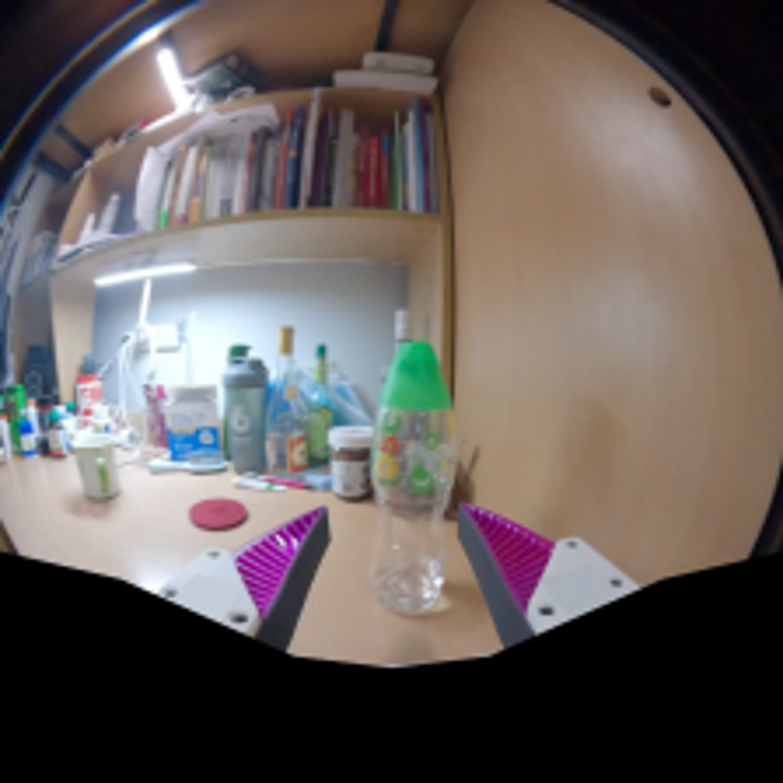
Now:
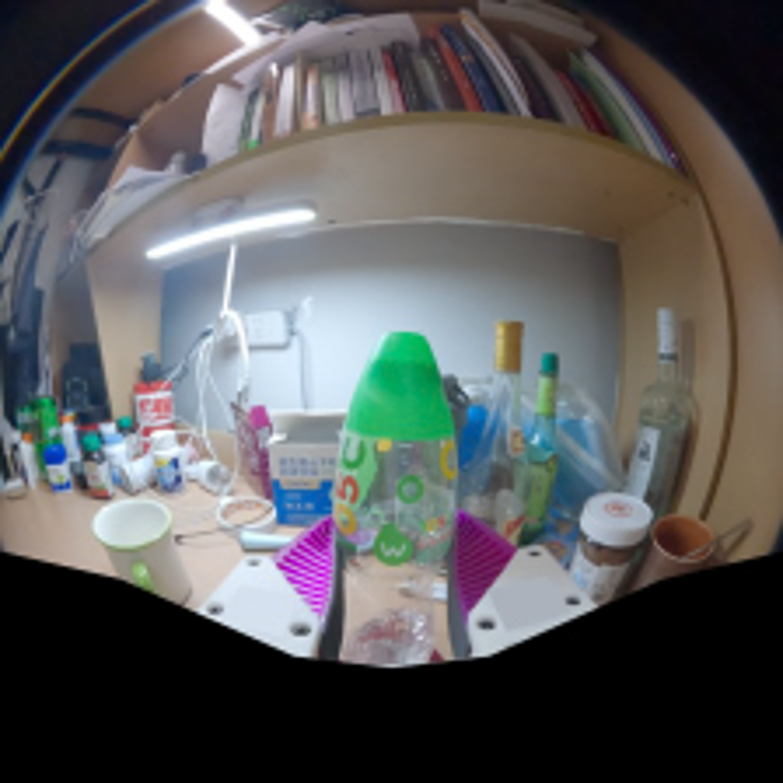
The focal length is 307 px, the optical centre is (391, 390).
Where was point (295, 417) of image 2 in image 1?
[182, 388]
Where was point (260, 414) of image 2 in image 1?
[161, 390]
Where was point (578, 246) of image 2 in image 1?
[388, 268]
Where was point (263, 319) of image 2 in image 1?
[164, 329]
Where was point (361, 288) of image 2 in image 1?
[228, 305]
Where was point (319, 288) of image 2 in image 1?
[201, 305]
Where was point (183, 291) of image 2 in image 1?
[108, 304]
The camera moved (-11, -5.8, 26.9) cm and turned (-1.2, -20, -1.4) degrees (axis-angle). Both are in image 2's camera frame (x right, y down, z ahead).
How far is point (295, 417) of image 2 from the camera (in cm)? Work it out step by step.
In image 1: (182, 388)
Lens distortion: too large to triangulate
Estimated depth ≈ 37.7 cm
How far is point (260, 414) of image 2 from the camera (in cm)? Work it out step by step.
In image 1: (161, 390)
Lens distortion: too large to triangulate
Estimated depth ≈ 42.9 cm
